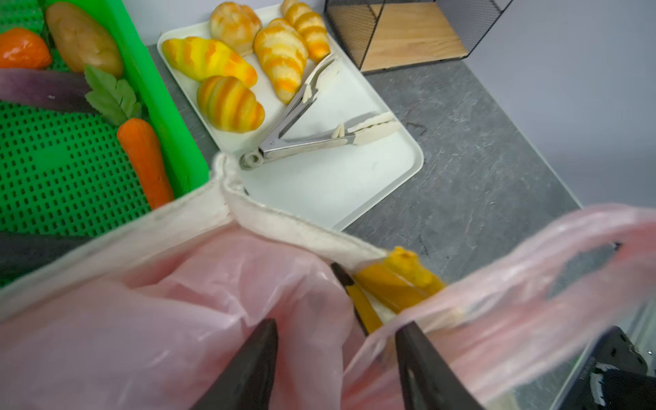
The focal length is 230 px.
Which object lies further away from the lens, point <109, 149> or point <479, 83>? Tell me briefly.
Point <479, 83> lies farther out.
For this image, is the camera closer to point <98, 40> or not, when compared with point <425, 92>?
Yes
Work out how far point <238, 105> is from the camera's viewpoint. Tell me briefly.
Its depth is about 0.301 m.
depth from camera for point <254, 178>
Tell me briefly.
That's 0.309 m.
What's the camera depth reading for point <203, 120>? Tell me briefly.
Approximately 0.311 m.
